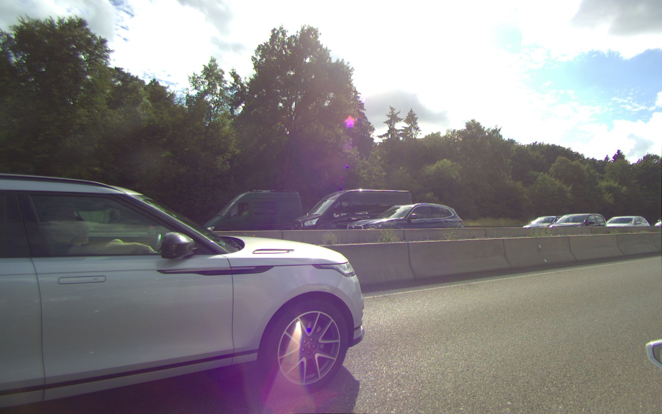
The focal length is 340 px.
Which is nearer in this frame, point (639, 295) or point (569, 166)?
point (639, 295)

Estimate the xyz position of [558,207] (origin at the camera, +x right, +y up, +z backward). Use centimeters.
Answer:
(4298, 38, -6501)

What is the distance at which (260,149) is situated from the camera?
42778mm

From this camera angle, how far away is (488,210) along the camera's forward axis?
68851 millimetres

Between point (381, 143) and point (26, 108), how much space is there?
2301 inches

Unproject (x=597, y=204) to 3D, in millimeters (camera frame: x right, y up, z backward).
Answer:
(54245, 1007, -69707)

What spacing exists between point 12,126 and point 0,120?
866 mm

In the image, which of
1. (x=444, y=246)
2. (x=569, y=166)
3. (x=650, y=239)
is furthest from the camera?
(x=569, y=166)

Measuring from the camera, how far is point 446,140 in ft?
261

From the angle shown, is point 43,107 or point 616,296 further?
point 43,107

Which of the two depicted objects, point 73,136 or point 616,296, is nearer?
point 616,296

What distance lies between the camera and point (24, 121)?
30.9 metres

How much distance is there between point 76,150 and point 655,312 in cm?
4038

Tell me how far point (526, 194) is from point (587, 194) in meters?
15.6

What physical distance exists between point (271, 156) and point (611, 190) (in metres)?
77.7

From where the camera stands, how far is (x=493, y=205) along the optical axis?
69.1 m

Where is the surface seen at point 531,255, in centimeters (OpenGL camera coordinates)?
(579, -129, -995)

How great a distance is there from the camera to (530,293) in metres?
6.20

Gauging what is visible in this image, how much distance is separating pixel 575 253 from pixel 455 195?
52.2 m

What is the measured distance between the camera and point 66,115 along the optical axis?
30070mm

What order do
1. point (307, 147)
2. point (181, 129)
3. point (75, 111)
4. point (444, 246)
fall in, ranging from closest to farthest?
point (444, 246) → point (75, 111) → point (181, 129) → point (307, 147)

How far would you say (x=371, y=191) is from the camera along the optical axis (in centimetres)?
5218

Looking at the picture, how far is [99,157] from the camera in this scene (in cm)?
3363
